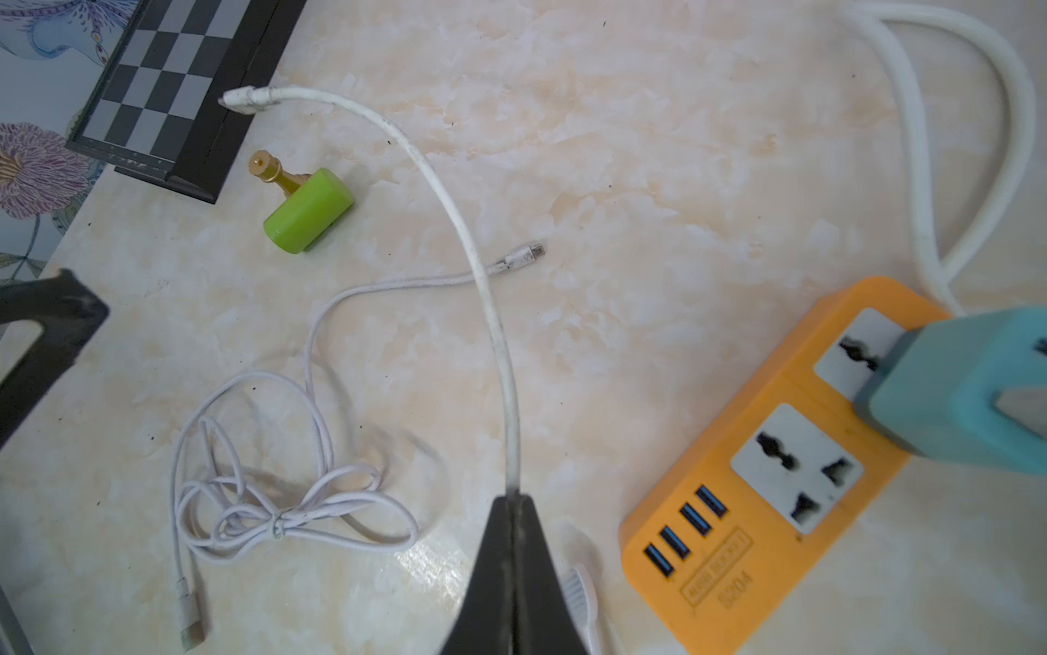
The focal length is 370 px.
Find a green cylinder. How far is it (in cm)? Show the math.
Pixel: (322, 198)
Edges: (275, 243), (341, 181)
Apparent size = √((341 - 275)² + (243 - 181)²) = 91 px
Real size ≈ 6.0 cm
Depth = focal length × real size / apparent size = 370 × 6.0 / 91 = 24.4 cm
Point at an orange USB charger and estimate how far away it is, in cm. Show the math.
Pixel: (787, 467)
Edges: (657, 613), (932, 303)
Apparent size = √((932 - 657)² + (613 - 303)²) = 414 px
Real size ≈ 15.6 cm
Depth = focal length × real size / apparent size = 370 × 15.6 / 414 = 13.9 cm
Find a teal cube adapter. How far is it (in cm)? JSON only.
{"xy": [932, 394], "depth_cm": 11.4}
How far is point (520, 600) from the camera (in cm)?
6.6
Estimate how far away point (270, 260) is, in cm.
28.5
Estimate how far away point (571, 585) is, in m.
0.181
